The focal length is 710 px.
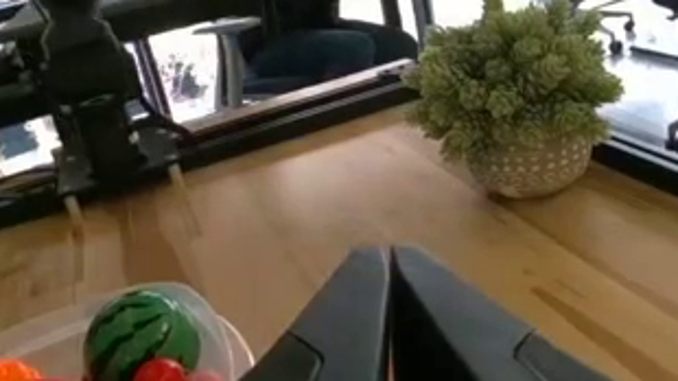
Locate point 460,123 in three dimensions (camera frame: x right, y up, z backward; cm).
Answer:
(8.4, 4.7, -49.8)

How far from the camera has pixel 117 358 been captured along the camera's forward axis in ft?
1.171

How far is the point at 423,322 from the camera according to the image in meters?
0.083

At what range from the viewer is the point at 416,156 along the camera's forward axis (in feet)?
2.157

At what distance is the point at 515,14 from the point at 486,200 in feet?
0.467

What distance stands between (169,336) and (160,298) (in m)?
0.027

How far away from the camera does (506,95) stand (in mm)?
477

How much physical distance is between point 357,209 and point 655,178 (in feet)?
0.732

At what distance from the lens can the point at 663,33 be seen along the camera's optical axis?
3.616 metres

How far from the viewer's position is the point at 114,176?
73.8cm

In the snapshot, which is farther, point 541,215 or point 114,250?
point 114,250

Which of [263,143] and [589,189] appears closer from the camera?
[589,189]

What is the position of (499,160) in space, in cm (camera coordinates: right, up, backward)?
(11.4, 2.1, -50.9)

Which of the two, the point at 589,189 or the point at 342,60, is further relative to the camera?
the point at 342,60

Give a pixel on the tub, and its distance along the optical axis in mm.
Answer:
(230, 344), 425 mm

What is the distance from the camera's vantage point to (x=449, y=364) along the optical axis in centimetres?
7.2

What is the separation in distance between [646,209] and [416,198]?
0.171 m

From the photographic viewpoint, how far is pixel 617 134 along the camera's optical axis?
0.570m
